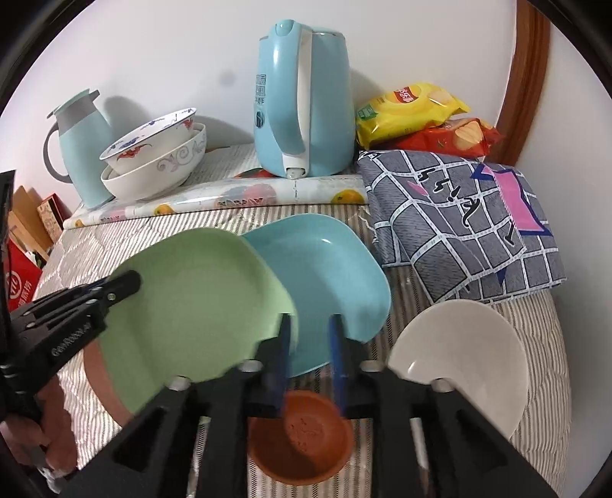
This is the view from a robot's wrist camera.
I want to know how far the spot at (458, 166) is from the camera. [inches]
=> 8.5 inches
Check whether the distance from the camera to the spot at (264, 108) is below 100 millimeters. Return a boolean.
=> False
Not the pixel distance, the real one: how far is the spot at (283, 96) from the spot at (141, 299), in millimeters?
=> 203 millimeters
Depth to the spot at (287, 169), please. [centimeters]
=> 27.9 centimeters
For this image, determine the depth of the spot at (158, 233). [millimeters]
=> 271 millimeters
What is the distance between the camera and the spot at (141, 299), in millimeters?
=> 144 millimeters
